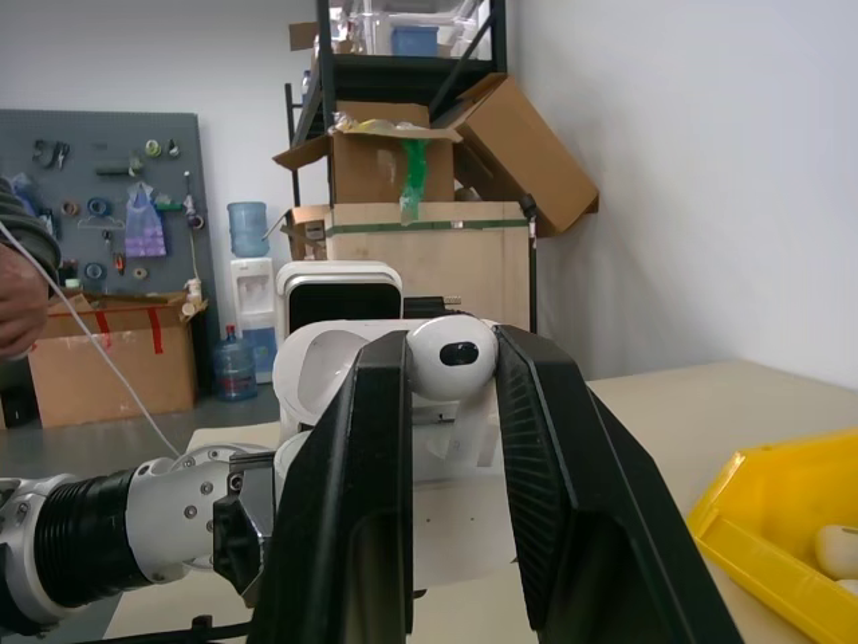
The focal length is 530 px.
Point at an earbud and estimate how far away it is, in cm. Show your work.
Pixel: (453, 348)
Endpoints: (449, 317), (456, 398)
Apparent span = √((456 − 449)² + (398 − 317)²) = 81 px
True span ≈ 1.5 cm
Distance = focal length × true span ÷ apparent span = 530 × 1.5 ÷ 81 = 9.8 cm
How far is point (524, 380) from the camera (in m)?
0.076
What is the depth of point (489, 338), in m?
0.096
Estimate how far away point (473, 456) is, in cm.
11.0
